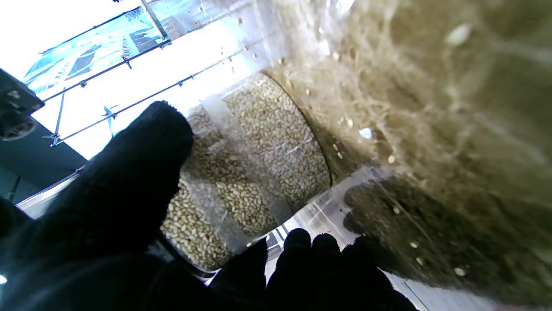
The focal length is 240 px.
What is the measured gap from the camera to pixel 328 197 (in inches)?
5.62

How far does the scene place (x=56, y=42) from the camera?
2684 millimetres

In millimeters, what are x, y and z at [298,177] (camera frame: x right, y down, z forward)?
(9, 9, 109)

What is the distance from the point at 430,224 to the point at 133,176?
0.278 ft

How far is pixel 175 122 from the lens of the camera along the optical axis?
0.252 ft

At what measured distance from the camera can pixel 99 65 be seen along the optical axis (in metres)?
2.345

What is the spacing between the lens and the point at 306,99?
9.5cm

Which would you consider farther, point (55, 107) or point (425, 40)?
point (55, 107)

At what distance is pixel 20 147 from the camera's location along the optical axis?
2.221 m

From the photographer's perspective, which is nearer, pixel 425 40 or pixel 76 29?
pixel 425 40

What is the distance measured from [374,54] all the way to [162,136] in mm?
62

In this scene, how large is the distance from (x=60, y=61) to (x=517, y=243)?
362.0 cm

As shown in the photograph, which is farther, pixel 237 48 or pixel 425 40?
pixel 237 48

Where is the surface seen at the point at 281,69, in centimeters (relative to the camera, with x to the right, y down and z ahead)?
(0.1, -3.8, 10.1)

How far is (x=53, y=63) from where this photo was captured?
8.255 feet

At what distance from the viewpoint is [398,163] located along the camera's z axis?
0.067 m

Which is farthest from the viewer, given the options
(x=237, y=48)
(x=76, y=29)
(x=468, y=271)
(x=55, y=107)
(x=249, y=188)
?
(x=76, y=29)

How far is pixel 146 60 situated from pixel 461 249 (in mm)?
2818

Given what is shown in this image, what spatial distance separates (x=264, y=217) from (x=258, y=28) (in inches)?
3.16

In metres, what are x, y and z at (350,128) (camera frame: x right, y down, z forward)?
(0.024, -0.010, 0.079)

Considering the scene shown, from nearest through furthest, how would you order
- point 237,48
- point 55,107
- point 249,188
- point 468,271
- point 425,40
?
1. point 425,40
2. point 468,271
3. point 249,188
4. point 237,48
5. point 55,107

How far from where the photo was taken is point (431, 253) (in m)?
0.078
